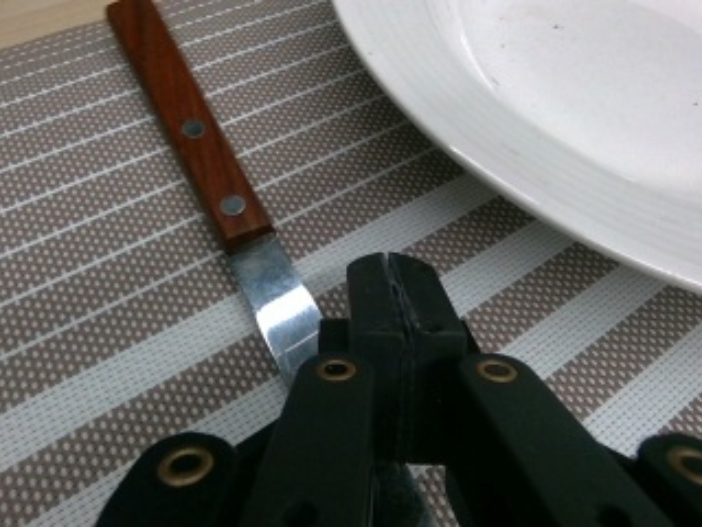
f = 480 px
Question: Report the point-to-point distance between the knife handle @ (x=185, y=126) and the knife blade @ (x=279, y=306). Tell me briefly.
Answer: The real-world distance between the knife handle @ (x=185, y=126) and the knife blade @ (x=279, y=306) is approximately 57 millimetres.

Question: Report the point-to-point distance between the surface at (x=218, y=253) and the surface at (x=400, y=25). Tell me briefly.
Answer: The real-world distance between the surface at (x=218, y=253) and the surface at (x=400, y=25) is approximately 72 millimetres.

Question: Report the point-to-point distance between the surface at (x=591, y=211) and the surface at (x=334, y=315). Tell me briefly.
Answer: The real-world distance between the surface at (x=591, y=211) and the surface at (x=334, y=315) is approximately 58 millimetres.

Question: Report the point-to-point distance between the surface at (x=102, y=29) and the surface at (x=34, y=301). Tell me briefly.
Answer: The real-world distance between the surface at (x=102, y=29) and the surface at (x=34, y=301) is approximately 113 millimetres.

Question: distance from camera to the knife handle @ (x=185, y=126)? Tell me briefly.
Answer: Seen from the camera, the knife handle @ (x=185, y=126) lies at a depth of 127 millimetres.

